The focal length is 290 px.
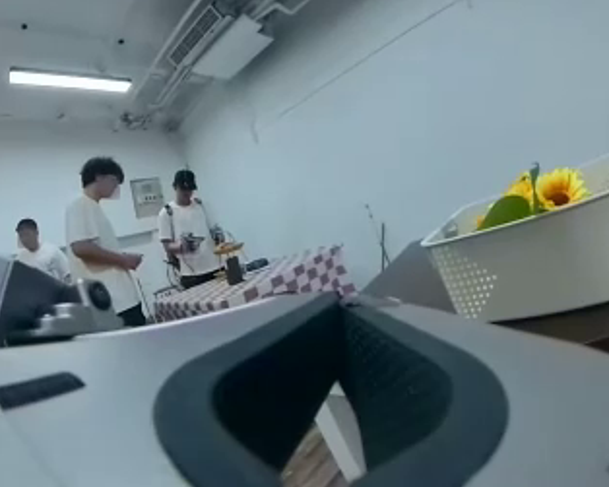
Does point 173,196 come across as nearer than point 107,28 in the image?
No

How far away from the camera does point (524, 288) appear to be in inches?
12.39

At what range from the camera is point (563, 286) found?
0.916 feet

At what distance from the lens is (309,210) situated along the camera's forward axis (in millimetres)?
2868

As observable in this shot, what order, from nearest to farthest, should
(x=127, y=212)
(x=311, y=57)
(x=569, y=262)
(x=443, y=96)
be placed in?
(x=569, y=262) → (x=443, y=96) → (x=311, y=57) → (x=127, y=212)

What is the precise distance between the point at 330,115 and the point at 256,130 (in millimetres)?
1033

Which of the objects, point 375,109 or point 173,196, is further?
point 173,196

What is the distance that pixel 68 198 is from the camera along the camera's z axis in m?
3.133

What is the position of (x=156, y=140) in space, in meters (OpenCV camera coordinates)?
(-2.240, -1.395, 3.968)

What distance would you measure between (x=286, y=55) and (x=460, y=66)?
1745 mm

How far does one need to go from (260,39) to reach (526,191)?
277.6 cm

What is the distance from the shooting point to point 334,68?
7.207ft

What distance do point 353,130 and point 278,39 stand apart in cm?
135.5

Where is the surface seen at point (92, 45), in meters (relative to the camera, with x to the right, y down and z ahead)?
(-2.296, -1.829, 2.244)

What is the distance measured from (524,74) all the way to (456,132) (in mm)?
606

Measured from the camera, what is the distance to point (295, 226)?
10.008ft

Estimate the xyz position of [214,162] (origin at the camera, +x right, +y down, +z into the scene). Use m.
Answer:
(-1.231, -1.040, 3.783)

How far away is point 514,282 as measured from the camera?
12.64 inches

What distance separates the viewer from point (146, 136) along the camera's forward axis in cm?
386.3

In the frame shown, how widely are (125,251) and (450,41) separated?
13.709 ft

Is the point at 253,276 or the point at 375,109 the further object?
the point at 375,109

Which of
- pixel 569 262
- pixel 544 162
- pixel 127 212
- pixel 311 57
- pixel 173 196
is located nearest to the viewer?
pixel 569 262

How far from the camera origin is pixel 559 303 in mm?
289
